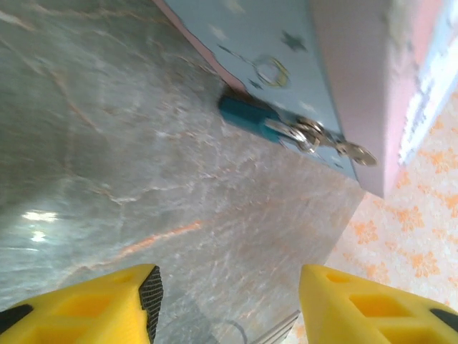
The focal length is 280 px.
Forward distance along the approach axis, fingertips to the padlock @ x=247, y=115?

0.053m

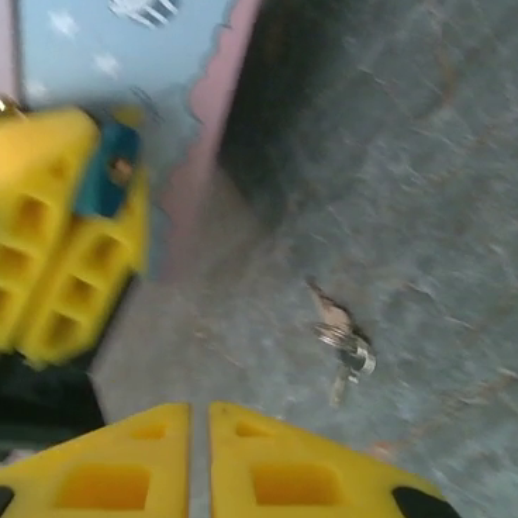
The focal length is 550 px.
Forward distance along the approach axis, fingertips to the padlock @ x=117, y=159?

0.070m

